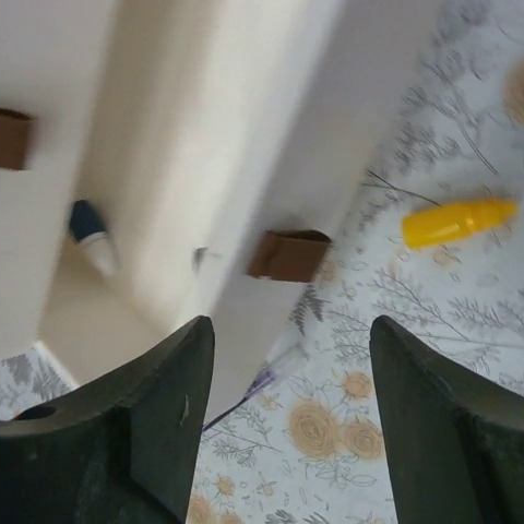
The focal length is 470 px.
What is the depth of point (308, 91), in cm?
14.9
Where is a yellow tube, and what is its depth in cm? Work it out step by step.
Pixel: (441, 224)
Endpoints: (403, 235), (516, 204)
Apparent size = √((516 - 403)² + (235 - 204)²) = 117 px
Real size ≈ 6.1 cm
Depth = focal length · real size / apparent size = 470 · 6.1 / 117 = 24.5 cm
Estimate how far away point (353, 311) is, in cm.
31.7
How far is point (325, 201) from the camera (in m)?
0.20
